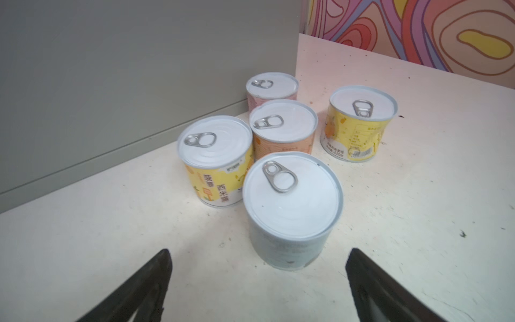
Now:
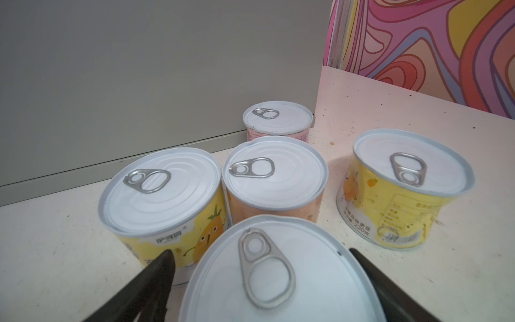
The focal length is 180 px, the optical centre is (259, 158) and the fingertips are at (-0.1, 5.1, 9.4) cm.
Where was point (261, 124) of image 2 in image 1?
[263, 92]
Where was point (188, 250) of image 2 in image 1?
[240, 177]
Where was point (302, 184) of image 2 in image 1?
[303, 127]
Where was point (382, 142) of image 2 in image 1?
[347, 94]
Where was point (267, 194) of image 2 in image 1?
[283, 135]
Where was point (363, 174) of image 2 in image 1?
[337, 116]
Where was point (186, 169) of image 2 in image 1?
[224, 130]
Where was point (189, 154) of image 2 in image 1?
[221, 120]
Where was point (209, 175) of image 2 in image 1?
[242, 131]
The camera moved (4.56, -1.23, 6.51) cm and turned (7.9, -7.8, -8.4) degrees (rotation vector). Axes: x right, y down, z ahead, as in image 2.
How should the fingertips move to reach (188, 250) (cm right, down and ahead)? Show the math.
Match in image 1: (240, 177)
Lens distortion: small
Corrected for the turn = (240, 177) rotated by (-7.9, 7.8, 8.4) degrees = (260, 201)
Disparity in x = 260 - 188 = 72 px
Pixels from centre = 260 - 259 = 1 px
Depth = (focal length · move right - pixels from centre · move ahead) / disparity = (180 · 4.56 - 1 · 6.51) / 72 = (820.8 - 6.51) / 72 = 814.29 / 72 = 11.3 cm
Right of the camera ≈ -4.5 cm
Down from the camera ≈ 5.4 cm
Offset = (right, down, depth) - fingertips = (-4.5, 5.4, 11.3) - (-0.1, 5.1, 9.4) = (-4.4, 0.3, 1.9) cm
Between the fingers? no
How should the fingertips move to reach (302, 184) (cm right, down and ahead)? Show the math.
Match in image 1: (303, 127)
Lens distortion: small
Corrected for the turn = (303, 127) rotated by (-7.9, 7.8, 8.4) degrees = (332, 160)
Disparity in x = 332 - 302 = 30 px
Pixels from centre = 332 - 259 = 73 px
Depth = (focal length · move right - pixels from centre · move ahead) / disparity = (180 · 4.56 - 73 · 6.51) / 30 = (820.8 - 475.23) / 30 = 345.57 / 30 = 11.5 cm
Right of the camera = (x - centre x) · depth / focal length = (302 - 259) · 11.5 / 180 = 2.7 cm
Down from the camera = (y - centre y) · depth / focal length = (184 - 158) · 11.5 / 180 = 1.7 cm
Offset = (right, down, depth) - fingertips = (2.7, 1.7, 11.5) - (-0.1, 5.1, 9.4) = (2.8, -3.4, 2.1) cm
Between the fingers? no
